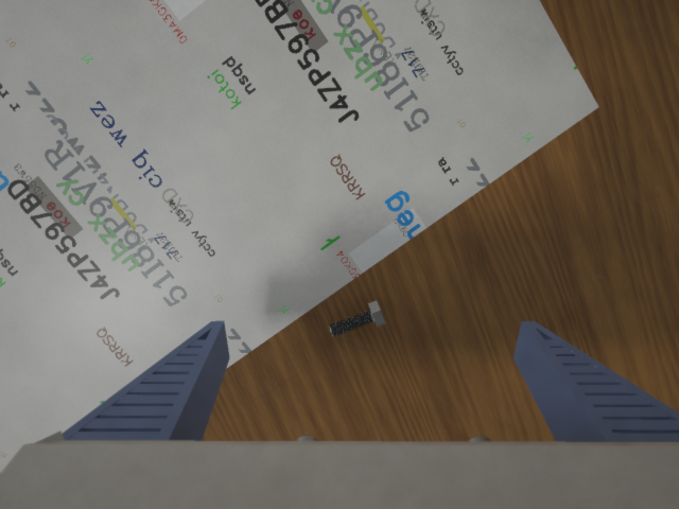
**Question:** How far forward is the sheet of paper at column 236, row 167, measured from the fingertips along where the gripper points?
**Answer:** 1.6 inches.

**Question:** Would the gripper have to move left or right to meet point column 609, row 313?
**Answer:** Right.

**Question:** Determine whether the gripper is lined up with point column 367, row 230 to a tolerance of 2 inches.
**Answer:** Yes.

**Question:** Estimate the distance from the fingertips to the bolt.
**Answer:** 0.8 inches.

